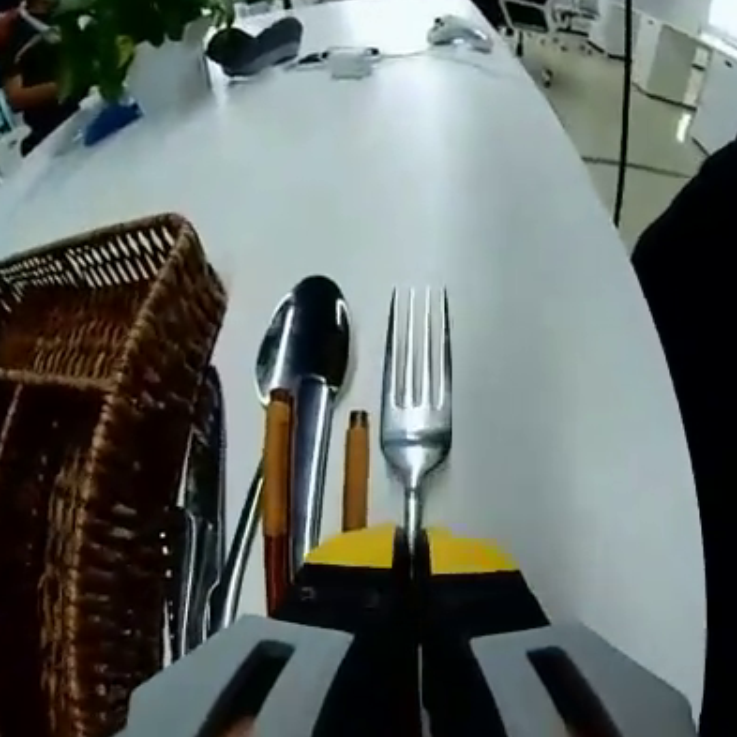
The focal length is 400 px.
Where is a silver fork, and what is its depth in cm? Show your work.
Location: (415, 415)
Edges: (381, 419), (451, 419)
Size in the image = 451 - 381 = 70 px
True size ≈ 2.6 cm
Depth = focal length * true size / size in the image = 400 * 2.6 / 70 = 14.9 cm
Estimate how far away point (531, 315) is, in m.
0.195
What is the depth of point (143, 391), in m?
0.131
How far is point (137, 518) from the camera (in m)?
0.115
